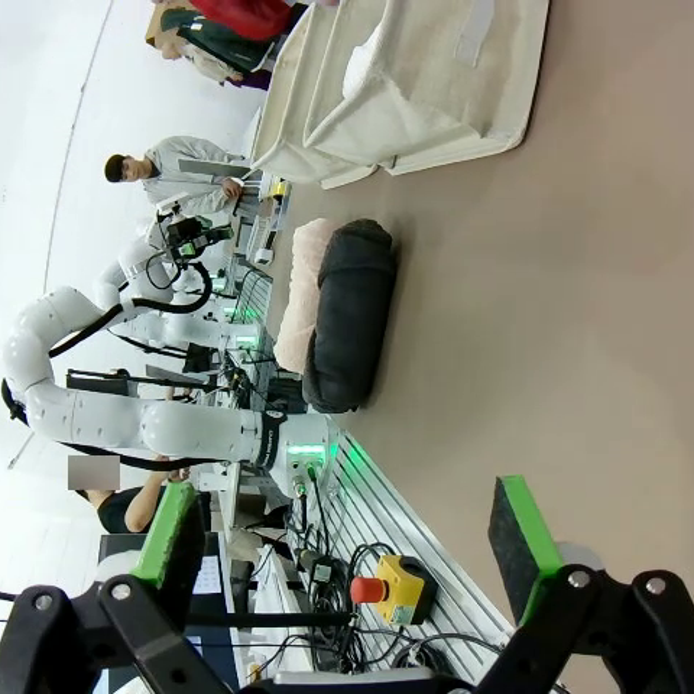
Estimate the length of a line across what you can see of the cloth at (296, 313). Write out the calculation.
Actual span ≈ 21.3 cm
Edge pixels: (284, 367), (318, 219)
Span in pixels = √((318 - 284)² + (367 - 219)²) = 152 px
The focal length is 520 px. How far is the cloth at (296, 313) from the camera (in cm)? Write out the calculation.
Depth = focal length · actual span / span in pixels = 520 · 21.3 / 152 = 72.9 cm
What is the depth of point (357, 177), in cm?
72.3
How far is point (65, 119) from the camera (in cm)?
405.6
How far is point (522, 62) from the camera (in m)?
0.353
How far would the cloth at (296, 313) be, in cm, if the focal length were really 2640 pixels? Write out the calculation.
Depth = focal length · actual span / span in pixels = 2640 · 21.3 / 152 = 369.9 cm
